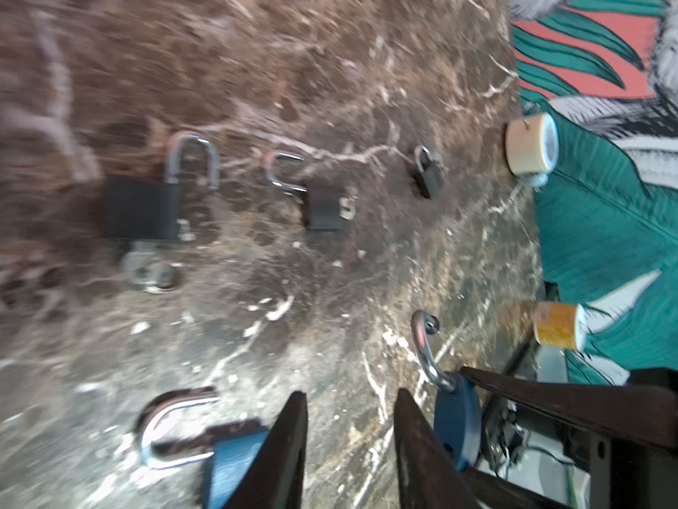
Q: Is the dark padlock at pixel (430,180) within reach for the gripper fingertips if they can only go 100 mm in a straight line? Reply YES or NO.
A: NO
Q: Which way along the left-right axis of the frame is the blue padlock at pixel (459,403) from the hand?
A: right
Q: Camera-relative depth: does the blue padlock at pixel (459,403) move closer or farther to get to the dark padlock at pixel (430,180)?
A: farther
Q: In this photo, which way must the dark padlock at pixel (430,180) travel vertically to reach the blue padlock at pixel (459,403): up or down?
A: down
